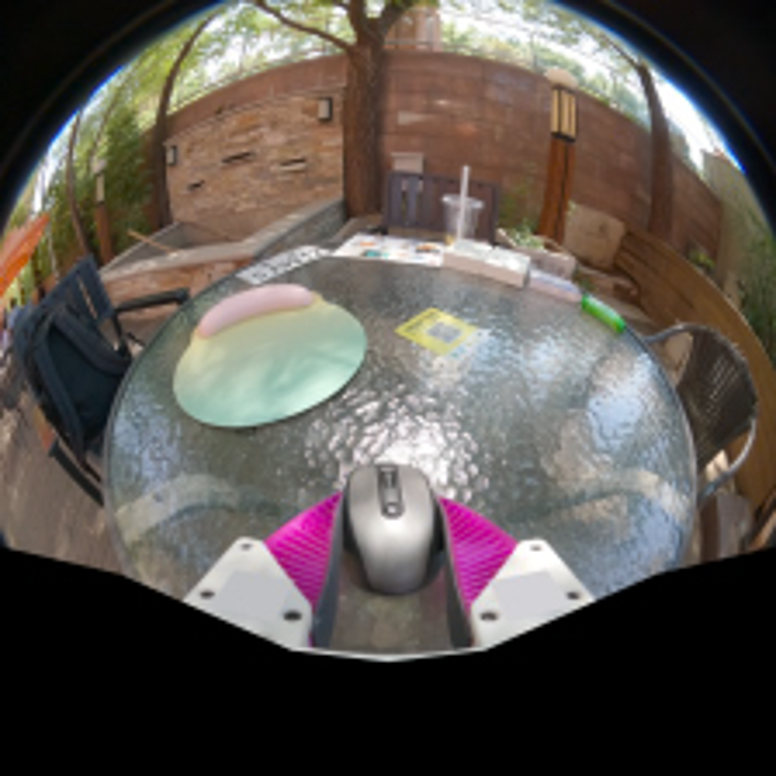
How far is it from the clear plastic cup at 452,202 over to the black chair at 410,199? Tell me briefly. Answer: Around 27.4 inches, point to point.
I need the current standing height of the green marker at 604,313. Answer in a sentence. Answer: It stands 0.7 inches high.
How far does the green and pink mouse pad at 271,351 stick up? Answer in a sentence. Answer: It stands 0.9 inches high.
